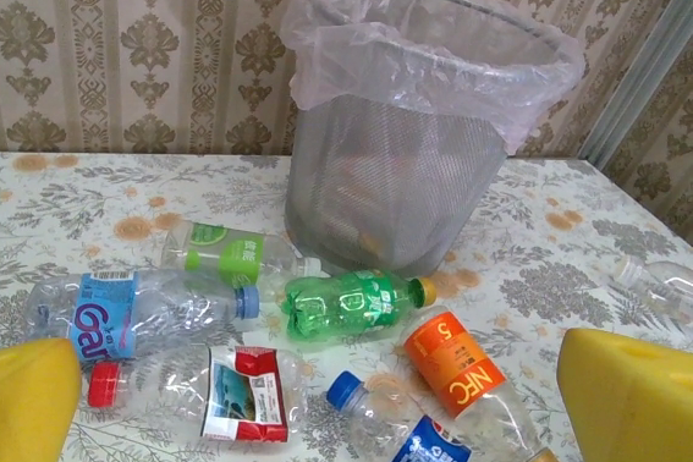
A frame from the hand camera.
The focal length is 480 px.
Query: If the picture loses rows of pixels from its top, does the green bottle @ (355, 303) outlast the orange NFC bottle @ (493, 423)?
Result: No.
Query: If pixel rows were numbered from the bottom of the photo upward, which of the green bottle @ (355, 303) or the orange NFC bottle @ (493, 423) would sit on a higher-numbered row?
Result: The green bottle.
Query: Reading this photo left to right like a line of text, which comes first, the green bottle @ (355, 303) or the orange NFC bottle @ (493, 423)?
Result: The green bottle.
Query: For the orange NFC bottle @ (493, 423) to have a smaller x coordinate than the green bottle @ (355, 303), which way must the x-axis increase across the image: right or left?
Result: Left.
